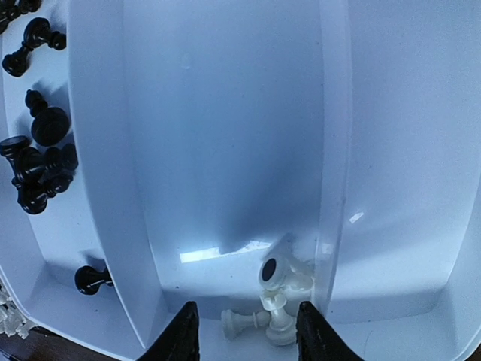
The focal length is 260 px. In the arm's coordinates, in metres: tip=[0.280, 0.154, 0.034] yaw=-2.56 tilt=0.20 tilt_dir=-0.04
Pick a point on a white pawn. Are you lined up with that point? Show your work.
White pawn: at (234, 323)
Where the gripper would land: (255, 281)
Offset right in the image ≈ -0.010 m
Offset up in the image ≈ -0.024 m
Image right, in the arm's axes = (cos(yaw), sin(yaw)) = (cos(-2.56), sin(-2.56)) = (-0.836, -0.549)
Image up, in the arm's axes = (-sin(yaw), cos(yaw)) = (0.549, -0.836)
Move = offset right · image right + offset up · image up = -0.010 · (-0.836, -0.549) + (-0.024) · (0.549, -0.836) = (-0.005, 0.026) m
New position = tip + move = (0.280, 0.154) + (-0.005, 0.026) = (0.275, 0.180) m
Length of the move = √((-0.005)² + 0.026²) = 0.026 m
Lined up (within 0.02 m)? 0.026 ≥ 0.02, so no
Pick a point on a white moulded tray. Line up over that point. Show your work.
White moulded tray: at (228, 116)
Where the gripper would land: (255, 281)
Offset right in the image ≈ -0.009 m
Offset up in the image ≈ 0.073 m
Image right, in the arm's axes = (cos(yaw), sin(yaw)) = (cos(-2.56), sin(-2.56)) = (-0.836, -0.549)
Image up, in the arm's axes = (-sin(yaw), cos(yaw)) = (0.549, -0.836)
Move = offset right · image right + offset up · image up = -0.009 · (-0.836, -0.549) + 0.073 · (0.549, -0.836) = (0.048, -0.056) m
New position = tip + move = (0.280, 0.154) + (0.048, -0.056) = (0.328, 0.098) m
Length of the move = √(0.048² + (-0.056)²) = 0.074 m
Lined up to begin with (within 0.02 m)? 0.074 ≥ 0.02, so no
